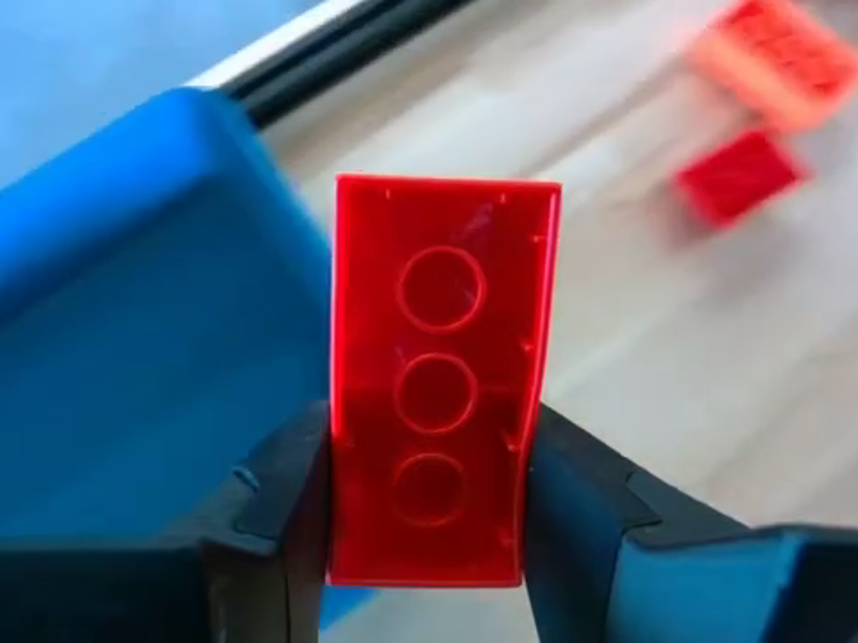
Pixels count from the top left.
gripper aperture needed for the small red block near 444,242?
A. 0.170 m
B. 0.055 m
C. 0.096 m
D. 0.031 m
D.
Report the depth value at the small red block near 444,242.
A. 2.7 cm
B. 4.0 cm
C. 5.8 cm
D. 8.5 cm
D.
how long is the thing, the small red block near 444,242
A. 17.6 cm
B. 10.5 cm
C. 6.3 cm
C.
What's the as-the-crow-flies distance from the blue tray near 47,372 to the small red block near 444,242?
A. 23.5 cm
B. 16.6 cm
A.
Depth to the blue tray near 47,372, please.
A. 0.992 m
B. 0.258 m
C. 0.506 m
B.
